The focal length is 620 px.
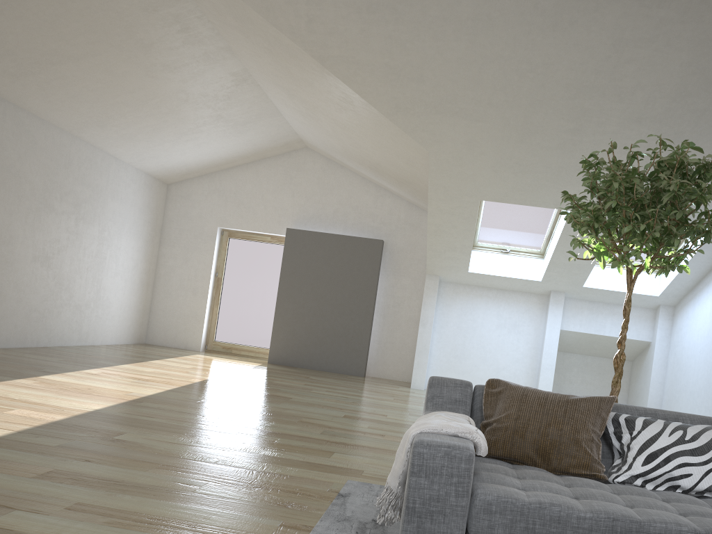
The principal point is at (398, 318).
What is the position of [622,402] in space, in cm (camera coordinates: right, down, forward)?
(359, 136, 990)

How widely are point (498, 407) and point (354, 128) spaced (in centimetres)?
549

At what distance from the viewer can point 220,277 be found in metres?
10.7

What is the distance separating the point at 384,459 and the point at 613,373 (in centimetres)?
681

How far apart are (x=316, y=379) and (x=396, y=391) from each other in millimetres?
1150

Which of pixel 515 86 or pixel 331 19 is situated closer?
pixel 331 19

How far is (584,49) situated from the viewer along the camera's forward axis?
198 inches

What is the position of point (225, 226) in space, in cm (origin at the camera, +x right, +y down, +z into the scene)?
(-296, -157, 1055)

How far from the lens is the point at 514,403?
2.58 m

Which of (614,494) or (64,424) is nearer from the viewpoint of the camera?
(614,494)

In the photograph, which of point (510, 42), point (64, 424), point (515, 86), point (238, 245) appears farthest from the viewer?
point (238, 245)

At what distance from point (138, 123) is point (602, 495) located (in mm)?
7921

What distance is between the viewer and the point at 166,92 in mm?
7479

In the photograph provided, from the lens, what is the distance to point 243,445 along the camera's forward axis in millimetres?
3953

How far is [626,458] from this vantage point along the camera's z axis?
2.43 m

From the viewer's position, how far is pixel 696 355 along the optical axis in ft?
26.0

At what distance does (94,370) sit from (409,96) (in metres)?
4.24

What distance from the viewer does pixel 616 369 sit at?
3156 millimetres

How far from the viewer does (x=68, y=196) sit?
26.4 feet

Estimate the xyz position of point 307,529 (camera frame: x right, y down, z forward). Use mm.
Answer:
(-380, 882, 2575)

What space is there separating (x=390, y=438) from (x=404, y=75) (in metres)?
3.24

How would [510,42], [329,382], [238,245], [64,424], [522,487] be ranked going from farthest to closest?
[238,245] → [329,382] → [510,42] → [64,424] → [522,487]

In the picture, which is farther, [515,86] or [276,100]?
[276,100]
